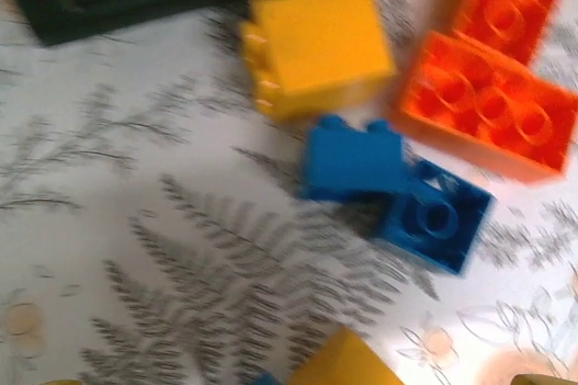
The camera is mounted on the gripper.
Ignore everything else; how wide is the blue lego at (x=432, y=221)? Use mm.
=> The blue lego at (x=432, y=221) is approximately 32 mm in width.
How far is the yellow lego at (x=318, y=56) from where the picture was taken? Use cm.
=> Along the camera's viewing axis, the yellow lego at (x=318, y=56) is 13.5 cm out.
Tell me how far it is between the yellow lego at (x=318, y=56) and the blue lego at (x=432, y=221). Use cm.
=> distance from the yellow lego at (x=318, y=56) to the blue lego at (x=432, y=221) is roughly 6.8 cm
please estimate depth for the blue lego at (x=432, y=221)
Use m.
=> Measured from the camera, the blue lego at (x=432, y=221) is 0.151 m away.
